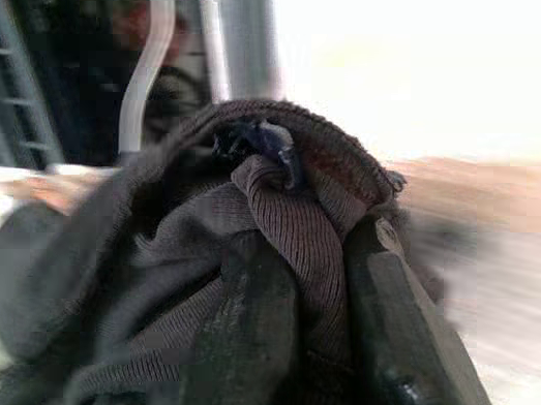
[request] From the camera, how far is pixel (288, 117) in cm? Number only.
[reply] 8.0
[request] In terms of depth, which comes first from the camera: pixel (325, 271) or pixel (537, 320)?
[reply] pixel (325, 271)
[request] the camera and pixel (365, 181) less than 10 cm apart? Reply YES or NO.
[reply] YES.
